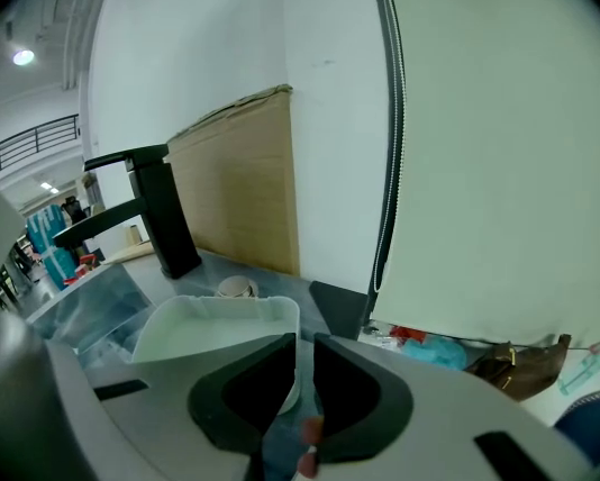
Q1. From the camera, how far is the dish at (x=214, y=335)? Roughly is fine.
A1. 131 millimetres

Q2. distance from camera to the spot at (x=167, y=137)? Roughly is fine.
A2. 294 millimetres

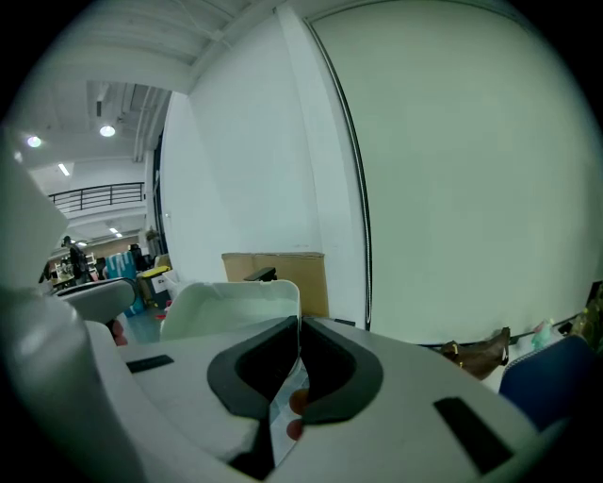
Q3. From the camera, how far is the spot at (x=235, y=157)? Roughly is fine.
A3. 599 millimetres

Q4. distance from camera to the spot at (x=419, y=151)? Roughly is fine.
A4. 382 millimetres

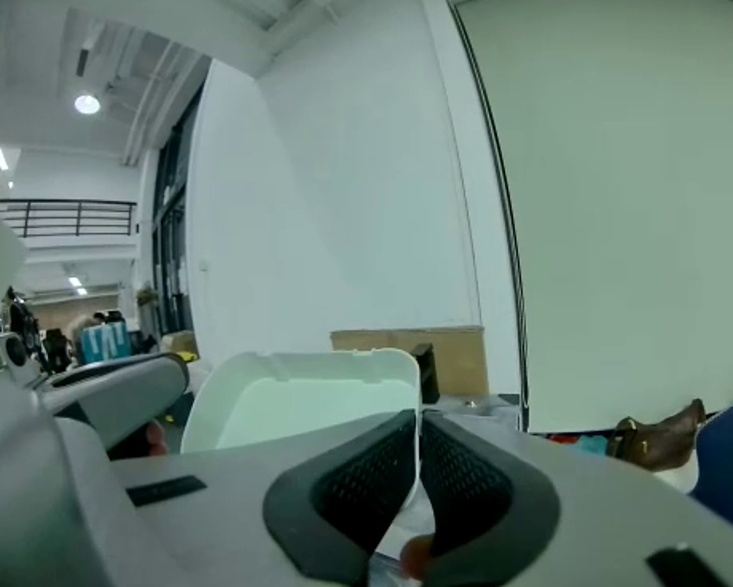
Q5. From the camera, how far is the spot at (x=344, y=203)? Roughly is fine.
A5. 945 millimetres

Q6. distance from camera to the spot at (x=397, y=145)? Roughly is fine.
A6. 796 millimetres

